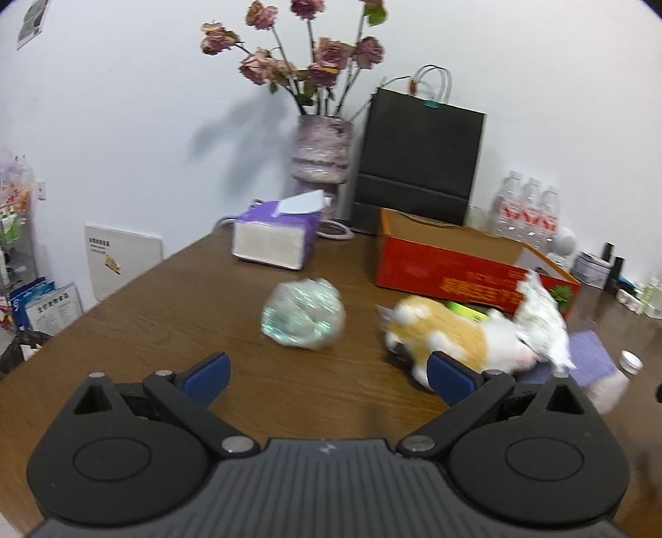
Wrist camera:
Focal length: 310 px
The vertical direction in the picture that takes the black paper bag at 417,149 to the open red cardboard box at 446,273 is down.
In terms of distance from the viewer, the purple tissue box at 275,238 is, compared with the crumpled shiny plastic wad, farther.
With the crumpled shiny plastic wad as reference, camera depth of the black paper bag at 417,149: farther.
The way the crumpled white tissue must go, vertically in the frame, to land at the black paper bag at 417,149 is up.
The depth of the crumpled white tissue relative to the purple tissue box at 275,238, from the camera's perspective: closer.
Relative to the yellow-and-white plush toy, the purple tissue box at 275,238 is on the left in the image.
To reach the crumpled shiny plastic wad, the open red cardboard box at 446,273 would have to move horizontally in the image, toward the left.
